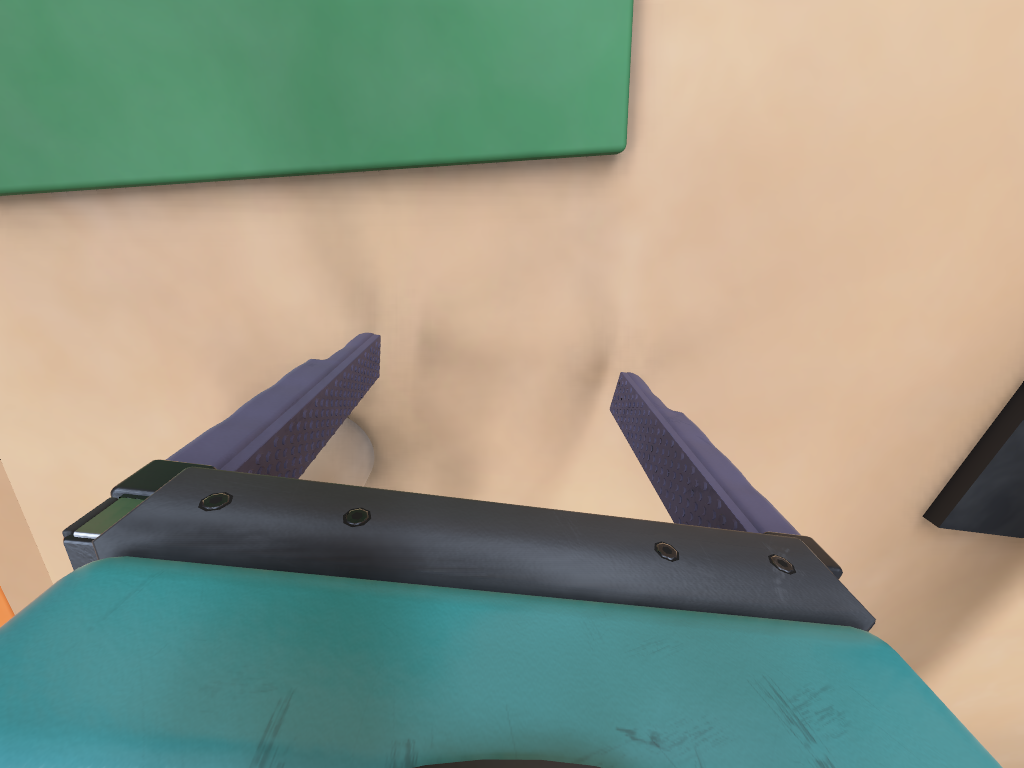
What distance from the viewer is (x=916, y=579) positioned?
32.2 cm

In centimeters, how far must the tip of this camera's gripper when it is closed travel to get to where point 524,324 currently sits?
3.8

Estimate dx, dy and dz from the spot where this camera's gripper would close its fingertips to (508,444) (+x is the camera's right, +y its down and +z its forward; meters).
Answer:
(0.004, 0.047, 0.051)

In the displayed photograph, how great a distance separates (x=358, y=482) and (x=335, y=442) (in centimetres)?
2.8

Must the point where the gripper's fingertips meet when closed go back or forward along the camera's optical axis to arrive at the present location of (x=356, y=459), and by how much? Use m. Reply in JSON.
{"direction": "forward", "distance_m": 0.022}

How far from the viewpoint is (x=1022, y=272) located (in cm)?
22.2

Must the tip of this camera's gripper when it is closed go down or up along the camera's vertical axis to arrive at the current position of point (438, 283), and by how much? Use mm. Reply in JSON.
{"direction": "up", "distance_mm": 52}

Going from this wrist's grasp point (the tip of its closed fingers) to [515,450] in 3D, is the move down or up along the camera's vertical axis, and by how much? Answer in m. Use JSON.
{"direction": "down", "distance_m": 0.051}

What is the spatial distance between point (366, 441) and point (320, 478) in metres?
0.05

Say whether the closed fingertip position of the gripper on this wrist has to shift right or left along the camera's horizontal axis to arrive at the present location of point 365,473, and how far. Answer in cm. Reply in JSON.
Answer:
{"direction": "left", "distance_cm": 8.6}

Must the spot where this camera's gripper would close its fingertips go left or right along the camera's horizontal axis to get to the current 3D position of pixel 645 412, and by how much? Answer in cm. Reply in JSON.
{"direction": "right", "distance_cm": 6.6}

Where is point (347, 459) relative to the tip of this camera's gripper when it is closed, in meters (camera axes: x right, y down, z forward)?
(-0.090, 0.049, 0.014)

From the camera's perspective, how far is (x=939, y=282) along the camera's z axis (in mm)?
223

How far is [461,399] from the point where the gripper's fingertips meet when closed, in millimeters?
48

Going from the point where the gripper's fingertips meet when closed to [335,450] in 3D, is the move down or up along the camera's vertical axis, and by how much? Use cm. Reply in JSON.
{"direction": "down", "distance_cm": 4.4}

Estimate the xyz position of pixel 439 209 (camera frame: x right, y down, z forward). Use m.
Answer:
(-0.038, -0.092, 0.201)

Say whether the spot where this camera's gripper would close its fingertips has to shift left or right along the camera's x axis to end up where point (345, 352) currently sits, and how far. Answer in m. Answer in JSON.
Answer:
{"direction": "left", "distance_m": 0.066}

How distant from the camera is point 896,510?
0.955 ft

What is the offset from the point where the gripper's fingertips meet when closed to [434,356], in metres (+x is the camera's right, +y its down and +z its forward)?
(-0.041, -0.011, 0.025)

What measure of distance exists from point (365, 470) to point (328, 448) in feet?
0.11
